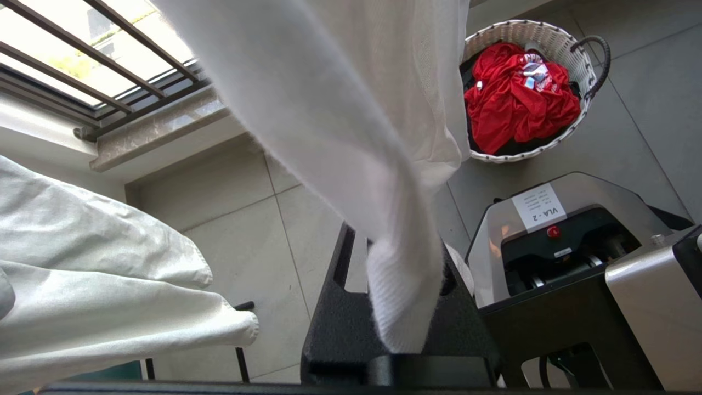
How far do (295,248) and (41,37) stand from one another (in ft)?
3.146

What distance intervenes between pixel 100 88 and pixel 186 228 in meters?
0.590

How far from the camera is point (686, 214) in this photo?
1.048 metres

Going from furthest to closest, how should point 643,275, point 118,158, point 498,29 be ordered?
point 118,158
point 498,29
point 643,275

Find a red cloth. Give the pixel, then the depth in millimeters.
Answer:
[516, 103], 871 millimeters

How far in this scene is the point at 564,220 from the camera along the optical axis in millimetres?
898

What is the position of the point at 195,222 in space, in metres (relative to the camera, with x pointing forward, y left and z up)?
(1.464, 0.641, -0.085)

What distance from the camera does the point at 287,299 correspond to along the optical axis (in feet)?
4.421

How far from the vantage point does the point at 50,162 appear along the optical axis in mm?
1201

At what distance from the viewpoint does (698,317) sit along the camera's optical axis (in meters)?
0.249

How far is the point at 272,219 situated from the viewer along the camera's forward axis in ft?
4.578

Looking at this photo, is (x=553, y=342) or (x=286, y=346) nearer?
(x=553, y=342)

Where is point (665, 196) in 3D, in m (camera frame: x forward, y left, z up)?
(1.072, -0.959, 0.016)

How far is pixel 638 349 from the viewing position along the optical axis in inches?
10.16

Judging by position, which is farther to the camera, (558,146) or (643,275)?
(558,146)

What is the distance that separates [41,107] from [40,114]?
23mm

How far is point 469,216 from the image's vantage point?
1.204 metres

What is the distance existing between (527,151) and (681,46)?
722 millimetres
